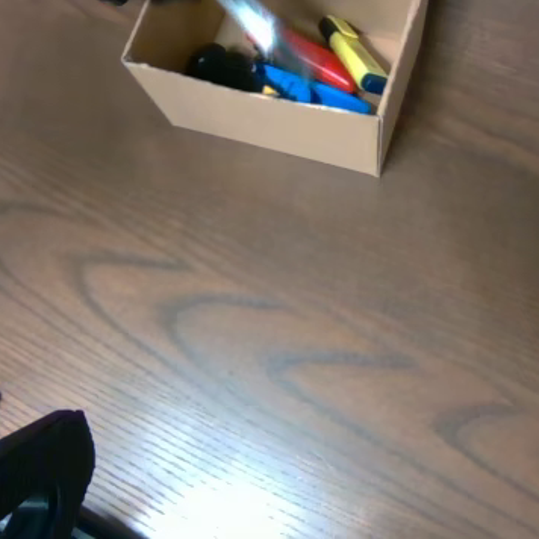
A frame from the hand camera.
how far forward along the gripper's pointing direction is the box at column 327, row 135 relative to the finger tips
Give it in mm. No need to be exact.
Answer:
295
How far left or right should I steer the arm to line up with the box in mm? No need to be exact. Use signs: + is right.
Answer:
5
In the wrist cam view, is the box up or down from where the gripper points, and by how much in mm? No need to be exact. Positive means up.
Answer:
8
